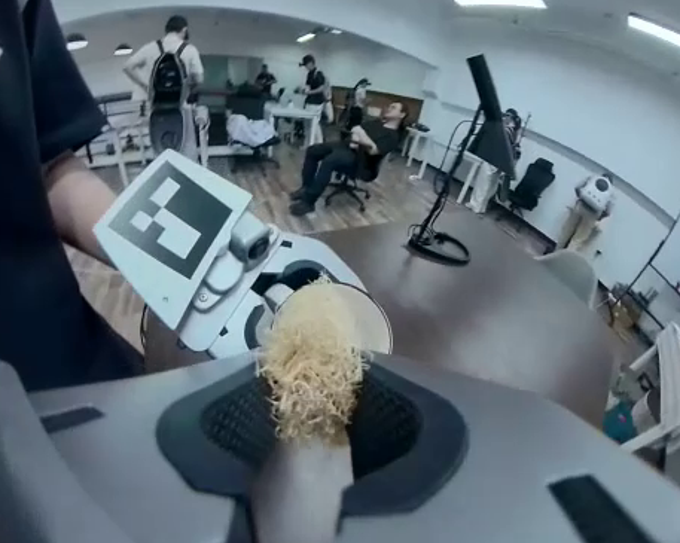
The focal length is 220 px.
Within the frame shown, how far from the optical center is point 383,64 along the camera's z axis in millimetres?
3687

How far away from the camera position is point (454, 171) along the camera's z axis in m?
0.49

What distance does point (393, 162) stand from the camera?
4023mm

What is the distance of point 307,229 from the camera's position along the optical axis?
192.2 centimetres

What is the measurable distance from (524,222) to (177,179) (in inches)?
171.72

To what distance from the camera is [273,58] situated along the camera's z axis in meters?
3.51

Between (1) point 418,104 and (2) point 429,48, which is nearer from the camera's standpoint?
(2) point 429,48

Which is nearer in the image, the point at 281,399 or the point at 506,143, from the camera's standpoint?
the point at 281,399

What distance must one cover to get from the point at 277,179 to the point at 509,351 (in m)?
2.74

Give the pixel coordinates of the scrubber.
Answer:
[313,378]

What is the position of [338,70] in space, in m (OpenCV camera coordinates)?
(0.060, -4.801, 4.148)

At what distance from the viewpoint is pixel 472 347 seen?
0.42 metres

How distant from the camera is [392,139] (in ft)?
6.01

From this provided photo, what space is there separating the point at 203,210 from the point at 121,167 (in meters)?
3.11

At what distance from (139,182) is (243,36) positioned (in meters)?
5.88

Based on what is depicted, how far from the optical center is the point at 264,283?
0.556 ft

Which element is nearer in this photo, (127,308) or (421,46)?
(127,308)

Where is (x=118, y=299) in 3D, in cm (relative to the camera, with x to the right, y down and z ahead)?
(-143.0, 23.9, 108.3)
